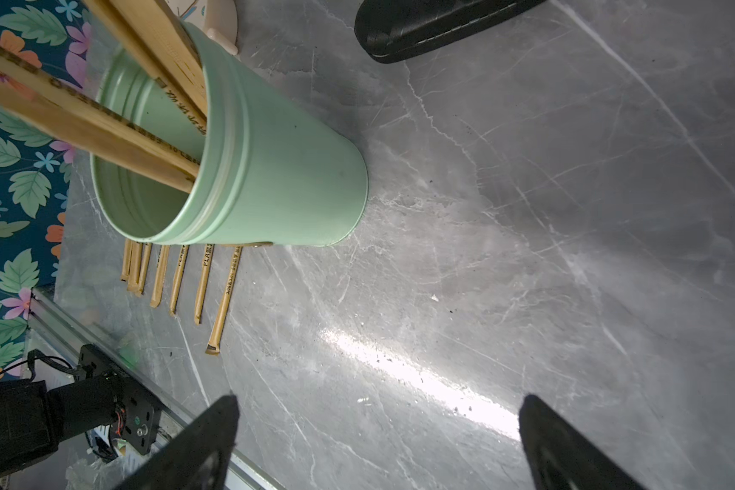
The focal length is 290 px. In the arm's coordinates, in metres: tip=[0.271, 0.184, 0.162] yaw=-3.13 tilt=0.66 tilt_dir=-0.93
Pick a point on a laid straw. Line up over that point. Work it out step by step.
Laid straw: pixel (214, 346)
Spot straight below the gripper: (448, 326)
Offset right in the image ≈ -0.273 m
Offset up in the image ≈ -0.046 m
Image right, in the arm's axes = (cos(yaw), sin(yaw)) = (cos(-3.13), sin(-3.13)) = (-1.000, -0.012)
Image up, in the arm's axes = (-sin(yaw), cos(yaw)) = (0.012, -1.000)
Move = offset right × image right + offset up × image up = -0.273 × (-1.000, -0.012) + (-0.046) × (0.012, -1.000) = (0.272, 0.049) m
Goal = tip + move = (0.271, 0.184) + (0.272, 0.049) = (0.543, 0.233) m
Length of the move = √(0.272² + 0.049²) = 0.276 m
Lined up before the move (within 0.02 m)? 0.276 ≥ 0.02, so no
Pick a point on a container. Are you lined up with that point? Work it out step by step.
Container: pixel (282, 181)
Spot straight below the gripper: (448, 326)
Offset right in the image ≈ -0.074 m
Offset up in the image ≈ 0.090 m
Image right, in the arm's axes = (cos(yaw), sin(yaw)) = (cos(-3.13), sin(-3.13)) = (-1.000, -0.012)
Image up, in the arm's axes = (-sin(yaw), cos(yaw)) = (0.012, -1.000)
Move = offset right × image right + offset up × image up = -0.074 × (-1.000, -0.012) + 0.090 × (0.012, -1.000) = (0.075, -0.089) m
Goal = tip + move = (0.271, 0.184) + (0.075, -0.089) = (0.346, 0.095) m
Length of the move = √(0.075² + (-0.089)²) = 0.116 m
Lined up (within 0.02 m)? 0.116 ≥ 0.02, so no
